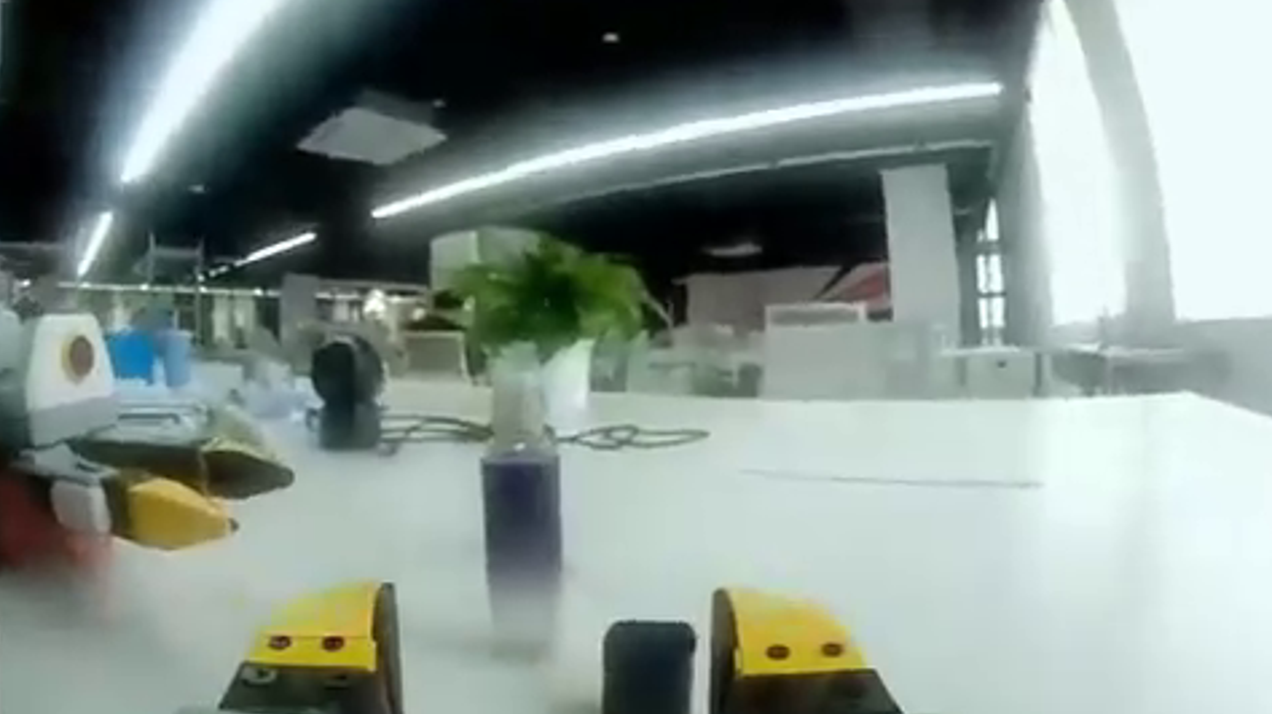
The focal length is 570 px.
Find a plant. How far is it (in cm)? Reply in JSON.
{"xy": [559, 296], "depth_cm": 95.0}
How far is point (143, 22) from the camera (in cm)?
219.7
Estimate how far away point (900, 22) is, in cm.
262.9
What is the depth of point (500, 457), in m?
0.206
